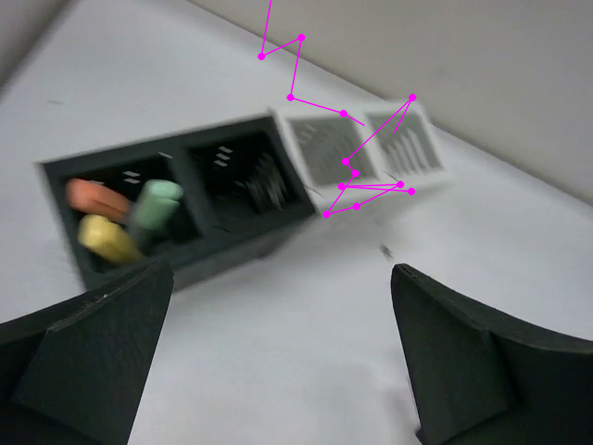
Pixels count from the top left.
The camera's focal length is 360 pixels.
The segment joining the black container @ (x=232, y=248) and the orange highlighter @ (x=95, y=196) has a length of ten centimetres.
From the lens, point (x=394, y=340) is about forty-five centimetres away.
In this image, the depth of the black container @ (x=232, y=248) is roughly twenty-eight centimetres.
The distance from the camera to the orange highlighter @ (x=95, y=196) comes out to twenty-six centimetres.
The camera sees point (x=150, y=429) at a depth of thirty-three centimetres.
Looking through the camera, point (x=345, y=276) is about forty-five centimetres away.
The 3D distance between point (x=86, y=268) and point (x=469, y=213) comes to fifty-three centimetres.
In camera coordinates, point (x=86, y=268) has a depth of twenty-four centimetres.
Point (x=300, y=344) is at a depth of forty-one centimetres.
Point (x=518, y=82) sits fifty centimetres from the camera.
